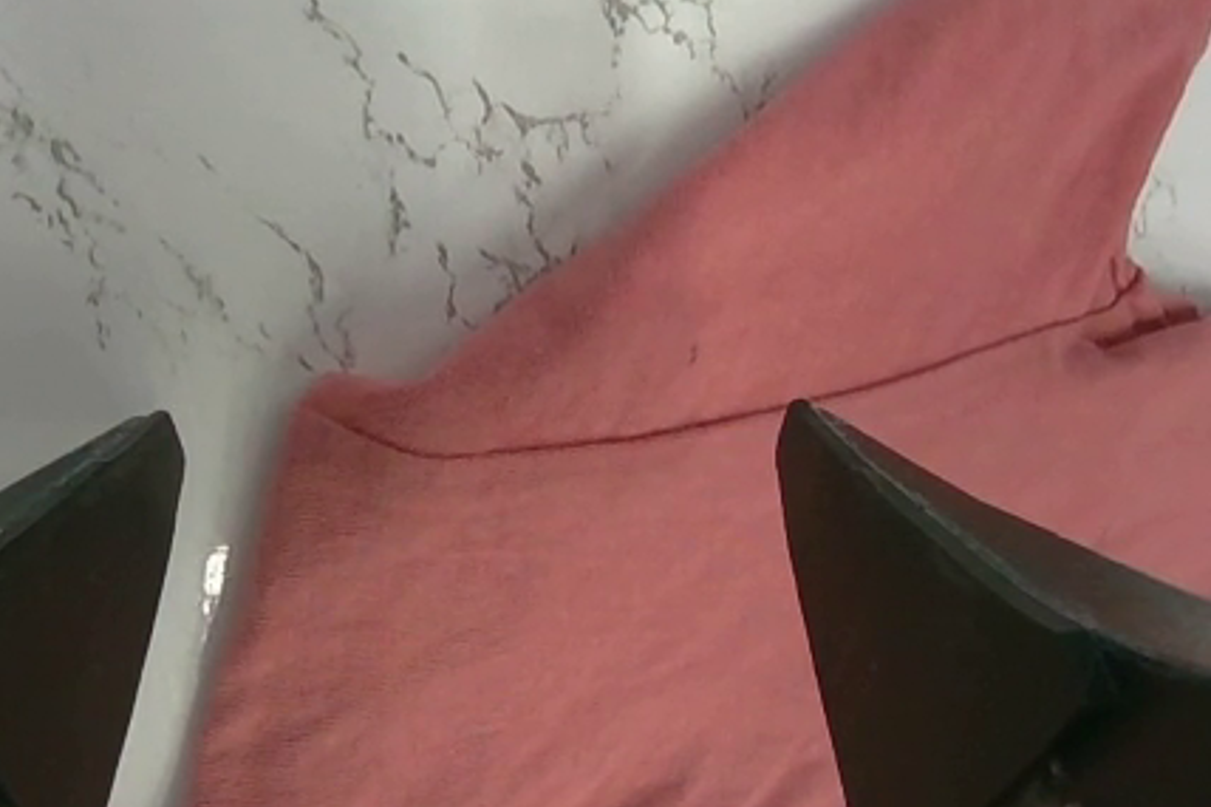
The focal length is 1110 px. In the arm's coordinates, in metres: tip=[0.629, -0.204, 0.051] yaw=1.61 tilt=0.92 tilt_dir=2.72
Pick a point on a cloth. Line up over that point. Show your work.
Cloth: at (516, 729)
Spot straight below the gripper: (406, 408)
Gap right in the image ≈ 0.027 m
Gap up in the image ≈ -0.062 m
Image right, in the arm's axes = (cos(yaw), sin(yaw)) = (cos(1.61), sin(1.61)) = (-0.039, 0.999)
Image up, in the arm's axes = (-sin(yaw), cos(yaw)) = (-0.999, -0.039)
Move = gap right * image right + gap up * image up = 0.027 * (-0.039, 0.999) + (-0.062) * (-0.999, -0.039) = (0.061, 0.029) m
New position = tip + move = (0.629, -0.204) + (0.061, 0.029) = (0.690, -0.175) m
Distance to move = sqrt(0.061^2 + 0.029^2) = 0.068 m
Lined up already (within 0.02 m)? 0.068 >= 0.02, so no
